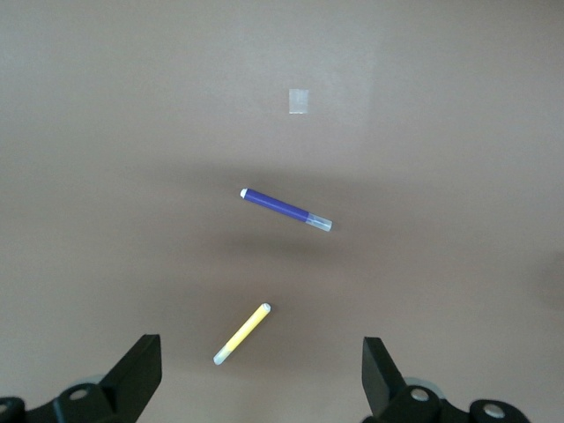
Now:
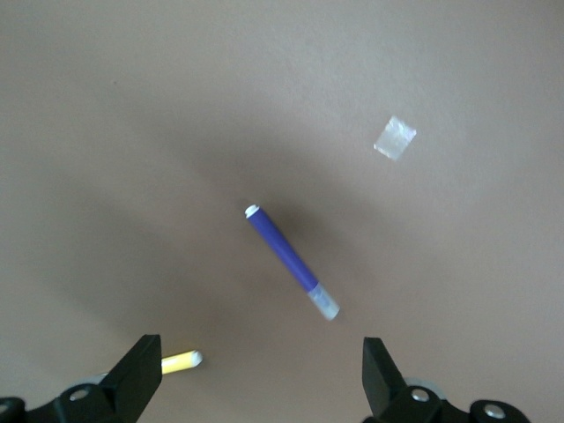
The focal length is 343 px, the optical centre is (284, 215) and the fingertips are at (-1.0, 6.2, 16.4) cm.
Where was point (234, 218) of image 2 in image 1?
[237, 203]
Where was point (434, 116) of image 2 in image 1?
[312, 75]
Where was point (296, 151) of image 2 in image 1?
[247, 142]
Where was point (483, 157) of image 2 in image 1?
[355, 80]
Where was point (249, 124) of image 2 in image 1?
[212, 143]
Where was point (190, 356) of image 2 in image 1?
[263, 307]
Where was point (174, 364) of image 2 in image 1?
[256, 318]
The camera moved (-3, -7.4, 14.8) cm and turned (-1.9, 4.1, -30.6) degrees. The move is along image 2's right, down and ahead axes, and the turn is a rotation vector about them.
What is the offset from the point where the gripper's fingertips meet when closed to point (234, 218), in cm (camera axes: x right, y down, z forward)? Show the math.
Match in image 1: (237, 203)
Lens distortion: small
Corrected for the turn = (237, 203) rotated by (1.9, -4.1, 30.6) degrees = (229, 163)
Disparity in y = 163 - 218 = -55 px
Pixels from centre = 163 - 215 = -52 px
Depth = (focal length * move down - pixels from centre * move ahead) / disparity = (343 * (-7.4) - (-52) * 14.8) / (-55) = (-2538.2 - (-769.6)) / (-55) = -1768.6 / (-55) = 32.2 cm
Right of the camera = (x - centre x) * depth / focal length = (234 - 284) * 32.2 / 343 = -4.7 cm
Down from the camera = (y - centre y) * depth / focal length = (218 - 215) * 32.2 / 343 = 0.3 cm
From the fingertips = (right, down, depth) - fingertips = (-4.7, 0.3, 32.2) - (-1.0, 6.2, 16.4) = (-3.7, -5.9, 15.8) cm
If I closed now, would that point be between the fingertips? no
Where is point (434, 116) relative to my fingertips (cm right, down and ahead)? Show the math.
Match in image 1: (312, 75)
Lens distortion: small
Corrected for the turn = (312, 75) rotated by (1.9, -4.1, 30.6) degrees = (359, 91)
Disparity in x = 359 - 434 = -75 px
Pixels from centre = 359 - 284 = 75 px
Depth = (focal length * move right - pixels from centre * move ahead) / disparity = (343 * (-3) - 75 * 14.8) / (-75) = (-1029 - 1110) / (-75) = -2139 / (-75) = 28.5 cm
Right of the camera ≈ 12.6 cm
Down from the camera ≈ -8.3 cm
From the fingertips = (right, down, depth) - fingertips = (12.6, -8.3, 28.5) - (-1.0, 6.2, 16.4) = (13.6, -14.5, 12.1) cm
If I closed now, would that point be between the fingertips? no
